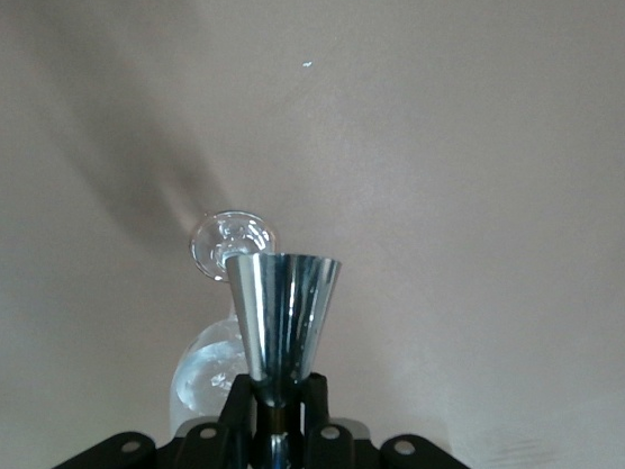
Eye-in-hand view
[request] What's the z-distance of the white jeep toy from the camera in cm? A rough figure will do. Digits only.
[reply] Not in this picture.
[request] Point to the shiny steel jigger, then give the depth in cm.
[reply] x=282, y=322, 13 centimeters
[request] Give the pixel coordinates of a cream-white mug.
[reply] Not in view.
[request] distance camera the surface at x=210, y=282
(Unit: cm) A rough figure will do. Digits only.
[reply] 37
